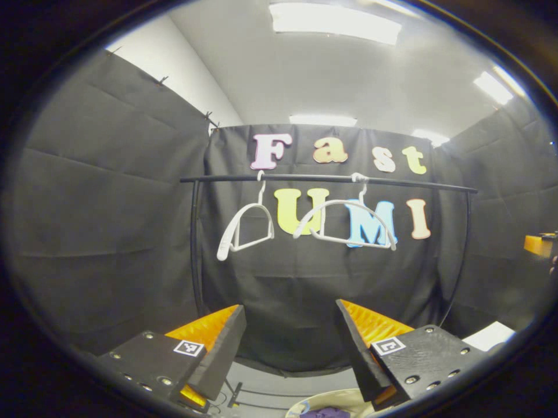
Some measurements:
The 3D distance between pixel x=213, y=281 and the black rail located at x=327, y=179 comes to 93 centimeters.
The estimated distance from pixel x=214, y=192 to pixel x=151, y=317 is 90 centimeters.
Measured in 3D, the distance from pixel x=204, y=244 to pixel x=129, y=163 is 68 centimeters.
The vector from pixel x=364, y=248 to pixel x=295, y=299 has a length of 48 centimeters.
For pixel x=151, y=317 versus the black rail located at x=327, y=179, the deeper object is pixel x=151, y=317.
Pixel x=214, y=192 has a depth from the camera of 107 centimeters.
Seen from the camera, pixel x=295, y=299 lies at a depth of 88 centimeters.
